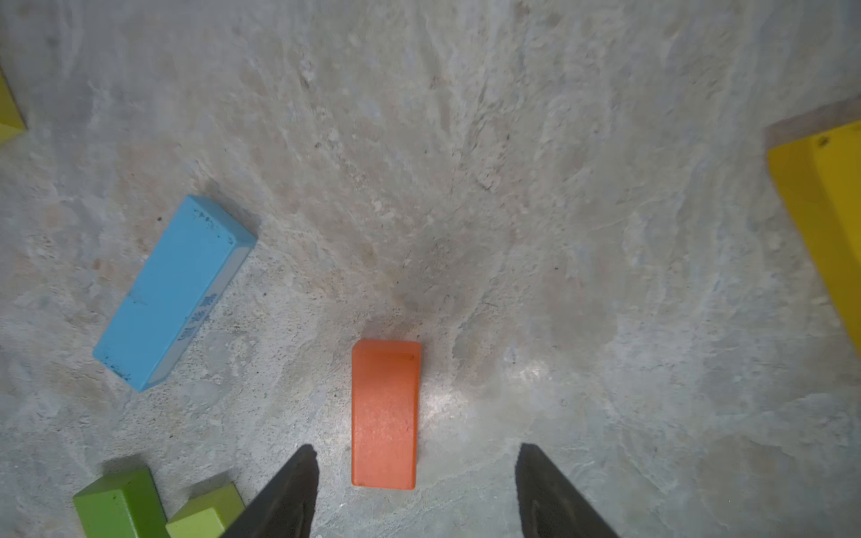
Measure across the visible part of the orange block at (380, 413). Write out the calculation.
Actual size: about 2.9 cm
Edge pixels: (352, 413), (417, 415)
Apparent size = sqrt((417 - 352)^2 + (415 - 413)^2) = 65 px
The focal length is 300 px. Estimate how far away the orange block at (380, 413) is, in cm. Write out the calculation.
Depth = focal length * actual size / apparent size = 300 * 2.9 / 65 = 13.4 cm
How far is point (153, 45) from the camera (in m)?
0.13
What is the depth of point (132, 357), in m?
0.14
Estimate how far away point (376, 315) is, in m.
0.14
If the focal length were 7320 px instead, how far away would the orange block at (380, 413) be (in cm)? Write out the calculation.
Depth = focal length * actual size / apparent size = 7320 * 2.9 / 65 = 326.6 cm
